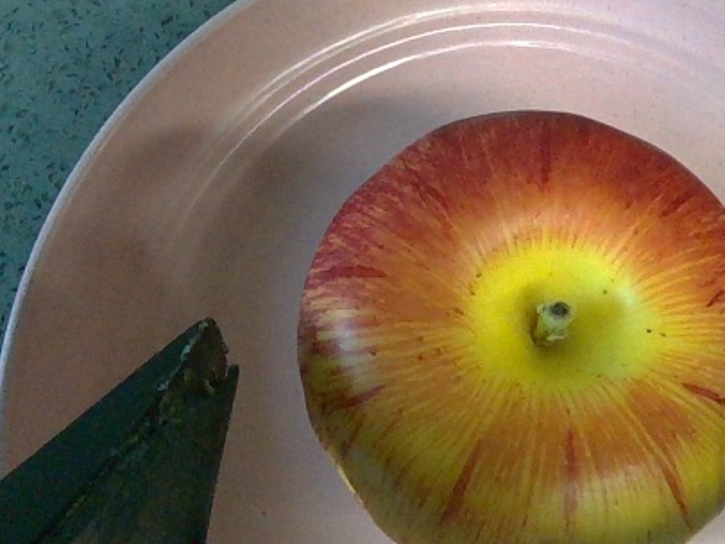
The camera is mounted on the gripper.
<question>Robot self-check: advance 4.6 centimetres in gripper direction; still short of the plate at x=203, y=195?
1. No
2. Yes</question>
<answer>2</answer>
<question>Compute the depth of the apple in camera coordinates.
1. 27 centimetres
2. 19 centimetres
3. 10 centimetres
4. 13 centimetres</question>
<answer>3</answer>
<question>Is my end effector aligned on the plate inside 3.5 centimetres?
1. No
2. Yes</question>
<answer>1</answer>
